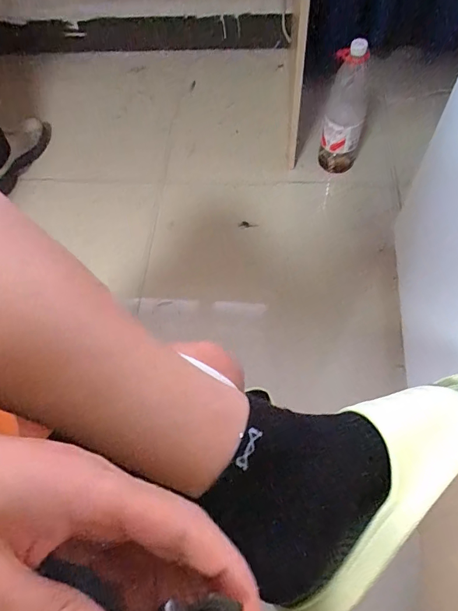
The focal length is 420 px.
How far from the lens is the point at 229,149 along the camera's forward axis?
113.5cm

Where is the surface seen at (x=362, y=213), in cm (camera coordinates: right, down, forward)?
(33.4, -23.2, 105.6)

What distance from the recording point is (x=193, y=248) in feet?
3.44

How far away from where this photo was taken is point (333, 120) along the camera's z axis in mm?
981

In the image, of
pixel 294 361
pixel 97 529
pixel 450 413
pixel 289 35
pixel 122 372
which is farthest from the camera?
pixel 289 35

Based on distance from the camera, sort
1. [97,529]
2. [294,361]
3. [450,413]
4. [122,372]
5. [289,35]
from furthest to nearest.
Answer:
1. [289,35]
2. [294,361]
3. [450,413]
4. [122,372]
5. [97,529]

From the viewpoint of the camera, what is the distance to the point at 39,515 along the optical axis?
0.14 m

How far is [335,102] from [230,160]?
301 millimetres

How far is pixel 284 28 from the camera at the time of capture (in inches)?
53.85

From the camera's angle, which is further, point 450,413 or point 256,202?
point 256,202

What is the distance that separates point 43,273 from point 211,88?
1.20 metres

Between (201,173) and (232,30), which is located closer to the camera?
(201,173)

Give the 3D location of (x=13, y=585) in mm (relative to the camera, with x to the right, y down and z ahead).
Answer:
(-65, 84, 126)

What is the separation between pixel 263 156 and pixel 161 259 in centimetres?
39.0

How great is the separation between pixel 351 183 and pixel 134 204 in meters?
0.56

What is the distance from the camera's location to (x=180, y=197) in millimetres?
1063

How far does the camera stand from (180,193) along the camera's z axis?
3.497 feet

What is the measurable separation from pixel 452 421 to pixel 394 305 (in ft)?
2.08

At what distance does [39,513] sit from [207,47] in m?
1.61

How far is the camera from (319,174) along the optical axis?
1.09 m

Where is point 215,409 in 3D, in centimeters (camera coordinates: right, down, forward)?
(-0.9, 6.9, 27.9)

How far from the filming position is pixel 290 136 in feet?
3.59
